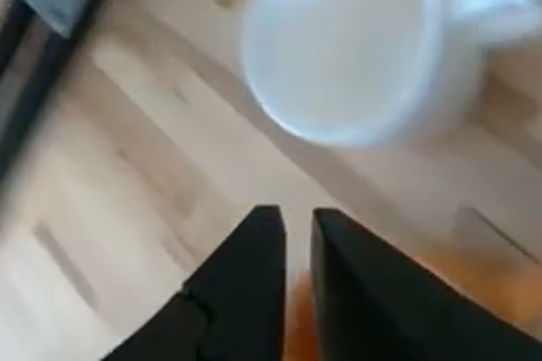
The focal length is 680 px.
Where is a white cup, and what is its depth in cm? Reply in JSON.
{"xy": [365, 40], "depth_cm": 27.3}
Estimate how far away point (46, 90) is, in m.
0.50
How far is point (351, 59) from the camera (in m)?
0.28
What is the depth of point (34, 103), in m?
0.50
